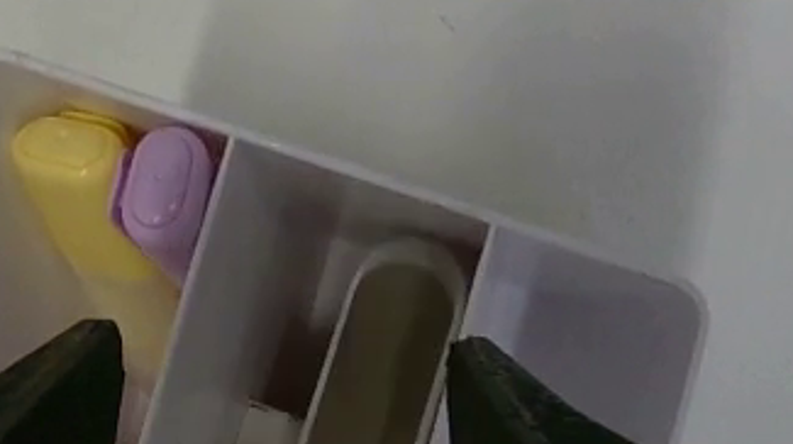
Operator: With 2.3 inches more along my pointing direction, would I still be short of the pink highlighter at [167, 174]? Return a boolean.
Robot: False
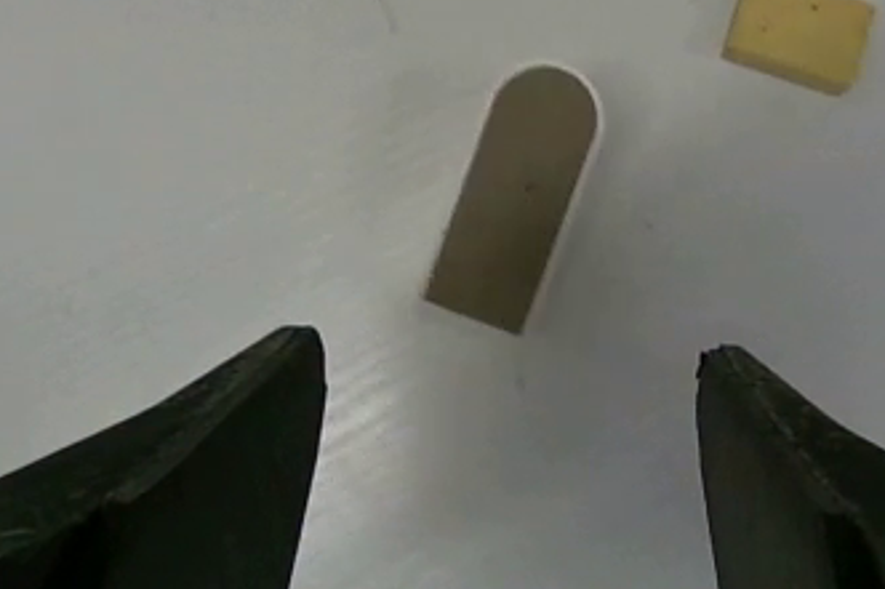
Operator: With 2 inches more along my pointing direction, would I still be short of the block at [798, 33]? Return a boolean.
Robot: True
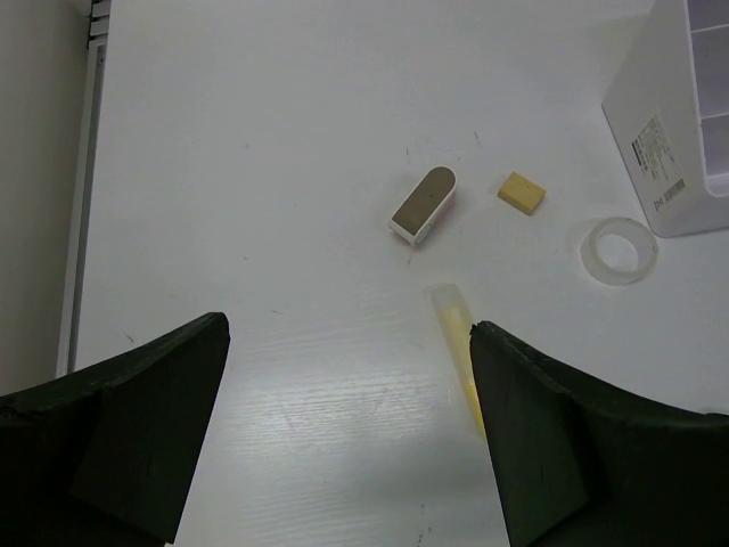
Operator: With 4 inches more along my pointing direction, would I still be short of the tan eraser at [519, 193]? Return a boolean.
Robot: True
